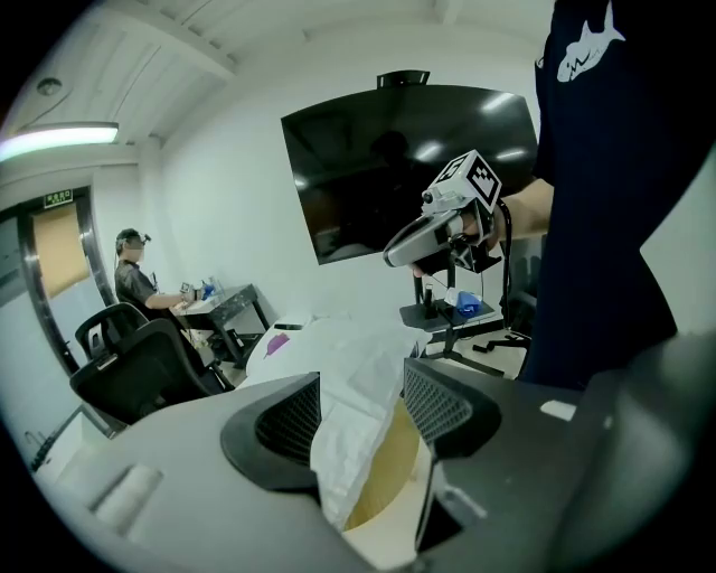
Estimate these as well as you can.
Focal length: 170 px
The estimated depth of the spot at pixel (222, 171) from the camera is 1046 millimetres.
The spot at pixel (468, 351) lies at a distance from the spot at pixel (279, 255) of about 1723 millimetres.
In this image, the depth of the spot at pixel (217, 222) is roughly 1209 millimetres.
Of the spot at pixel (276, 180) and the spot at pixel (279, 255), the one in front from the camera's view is the spot at pixel (276, 180).
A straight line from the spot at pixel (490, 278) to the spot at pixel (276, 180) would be 1772 millimetres long.
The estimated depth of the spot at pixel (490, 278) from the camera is 1125 millimetres.
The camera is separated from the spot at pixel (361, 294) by 1313 millimetres.
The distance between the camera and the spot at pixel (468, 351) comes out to 1195 millimetres.
